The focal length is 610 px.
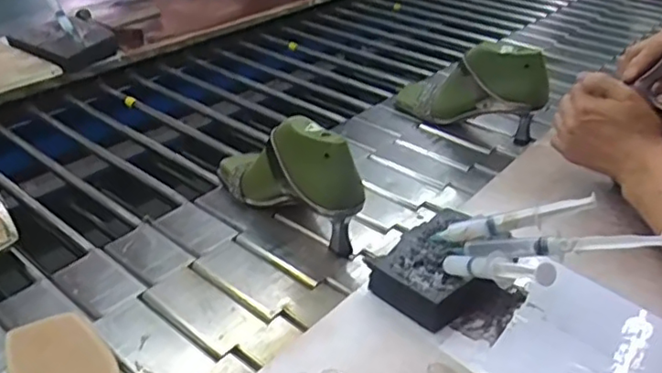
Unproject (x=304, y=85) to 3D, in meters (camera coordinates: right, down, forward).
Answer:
(-0.048, -0.179, 1.087)

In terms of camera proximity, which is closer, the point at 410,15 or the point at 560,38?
the point at 560,38

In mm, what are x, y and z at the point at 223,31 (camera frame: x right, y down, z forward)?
(-222, -321, 1269)

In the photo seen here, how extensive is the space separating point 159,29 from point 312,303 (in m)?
0.813

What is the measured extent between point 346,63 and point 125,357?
76.5 cm

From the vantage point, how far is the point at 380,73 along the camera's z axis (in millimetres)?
1156

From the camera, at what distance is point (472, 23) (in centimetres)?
145.7

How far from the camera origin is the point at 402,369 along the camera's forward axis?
485 millimetres

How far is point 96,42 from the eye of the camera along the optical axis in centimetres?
105.7

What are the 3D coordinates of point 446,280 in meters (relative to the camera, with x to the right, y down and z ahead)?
(0.100, 0.081, 0.527)

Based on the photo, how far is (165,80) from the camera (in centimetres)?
111.6

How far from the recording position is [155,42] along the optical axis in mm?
1130

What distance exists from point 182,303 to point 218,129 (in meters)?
0.398

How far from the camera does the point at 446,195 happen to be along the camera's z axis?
803mm

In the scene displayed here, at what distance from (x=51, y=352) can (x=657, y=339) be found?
530 millimetres

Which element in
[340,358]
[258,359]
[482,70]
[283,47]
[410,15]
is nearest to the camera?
[340,358]

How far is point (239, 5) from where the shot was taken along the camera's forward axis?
1386mm

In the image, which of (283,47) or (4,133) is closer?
(4,133)

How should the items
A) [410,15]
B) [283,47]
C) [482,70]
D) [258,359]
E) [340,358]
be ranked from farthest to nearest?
[410,15] → [283,47] → [482,70] → [258,359] → [340,358]

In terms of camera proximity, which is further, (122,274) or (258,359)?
(122,274)

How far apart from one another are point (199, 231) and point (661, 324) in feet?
1.591

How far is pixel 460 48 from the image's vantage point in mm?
1285

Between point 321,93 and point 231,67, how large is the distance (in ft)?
0.672
